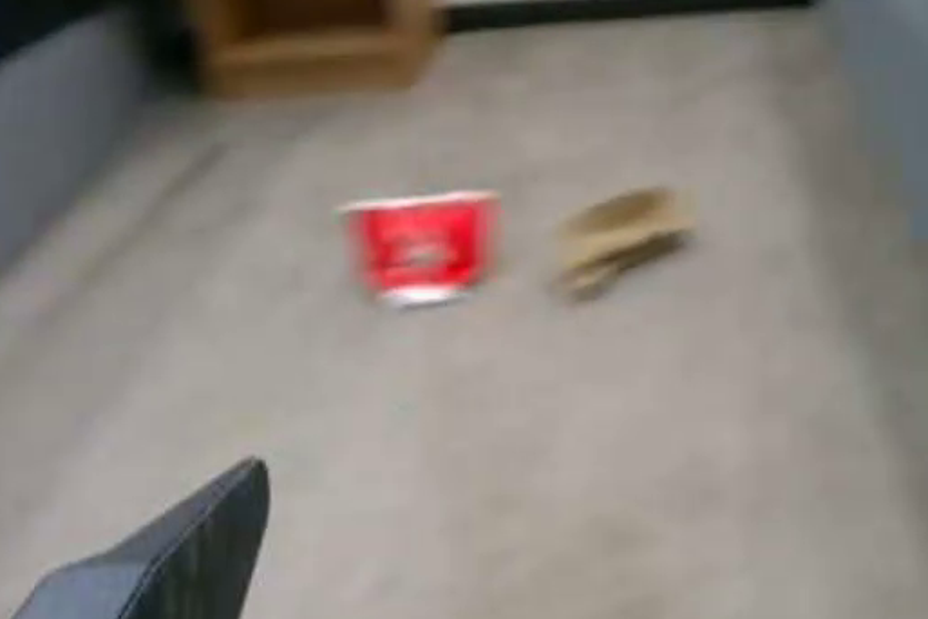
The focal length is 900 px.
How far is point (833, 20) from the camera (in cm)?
152.8
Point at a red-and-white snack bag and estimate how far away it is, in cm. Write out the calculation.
Position in the image: (420, 245)
Endpoints: (361, 256), (491, 243)
Size in the image = √((491 − 361)² + (256 − 243)²) = 131 px
True size ≈ 15.4 cm
Depth = focal length × true size / size in the image = 900 × 15.4 / 131 = 105.8 cm
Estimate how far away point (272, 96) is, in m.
1.745
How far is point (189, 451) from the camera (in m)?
0.871
